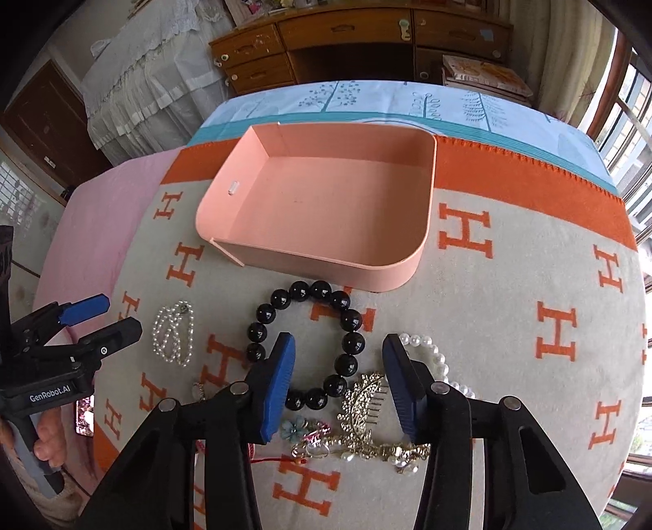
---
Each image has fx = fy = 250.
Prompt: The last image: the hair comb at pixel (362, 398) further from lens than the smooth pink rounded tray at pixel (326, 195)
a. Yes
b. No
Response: b. No

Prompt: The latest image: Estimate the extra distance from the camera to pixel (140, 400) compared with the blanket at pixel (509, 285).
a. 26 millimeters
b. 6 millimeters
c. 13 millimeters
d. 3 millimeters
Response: a. 26 millimeters

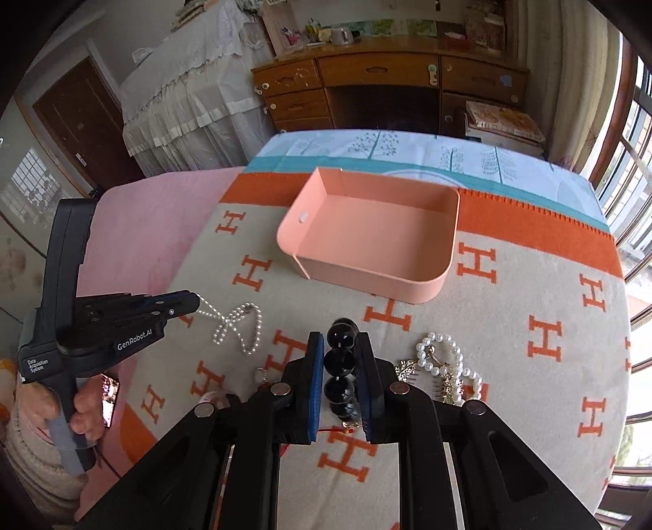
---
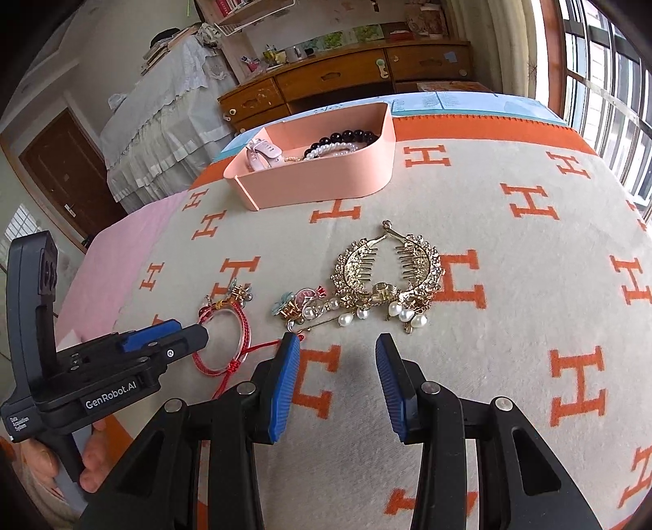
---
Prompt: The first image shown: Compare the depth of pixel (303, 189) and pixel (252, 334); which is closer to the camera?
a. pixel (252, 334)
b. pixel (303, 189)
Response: a. pixel (252, 334)

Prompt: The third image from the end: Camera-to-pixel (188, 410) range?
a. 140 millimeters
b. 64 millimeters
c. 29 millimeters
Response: b. 64 millimeters

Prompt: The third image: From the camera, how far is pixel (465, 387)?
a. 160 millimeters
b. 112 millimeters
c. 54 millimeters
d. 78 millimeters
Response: b. 112 millimeters

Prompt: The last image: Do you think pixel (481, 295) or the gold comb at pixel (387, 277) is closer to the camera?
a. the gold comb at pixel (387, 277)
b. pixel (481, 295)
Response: b. pixel (481, 295)

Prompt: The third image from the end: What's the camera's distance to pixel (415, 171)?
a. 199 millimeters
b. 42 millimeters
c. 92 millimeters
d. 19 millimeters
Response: a. 199 millimeters

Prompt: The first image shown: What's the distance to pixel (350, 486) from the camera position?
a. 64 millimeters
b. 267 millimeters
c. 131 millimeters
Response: c. 131 millimeters

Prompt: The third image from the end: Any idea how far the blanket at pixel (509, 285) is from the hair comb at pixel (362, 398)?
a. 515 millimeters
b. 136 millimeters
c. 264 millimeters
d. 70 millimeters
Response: b. 136 millimeters

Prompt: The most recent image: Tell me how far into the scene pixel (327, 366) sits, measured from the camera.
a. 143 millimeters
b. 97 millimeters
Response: a. 143 millimeters

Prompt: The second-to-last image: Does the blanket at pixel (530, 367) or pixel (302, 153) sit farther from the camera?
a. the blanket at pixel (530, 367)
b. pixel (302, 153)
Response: b. pixel (302, 153)

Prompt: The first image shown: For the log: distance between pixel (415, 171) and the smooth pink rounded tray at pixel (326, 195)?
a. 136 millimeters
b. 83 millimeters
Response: b. 83 millimeters

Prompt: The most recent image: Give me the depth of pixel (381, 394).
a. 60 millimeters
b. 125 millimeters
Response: b. 125 millimeters

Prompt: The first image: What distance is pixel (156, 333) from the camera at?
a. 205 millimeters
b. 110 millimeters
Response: a. 205 millimeters

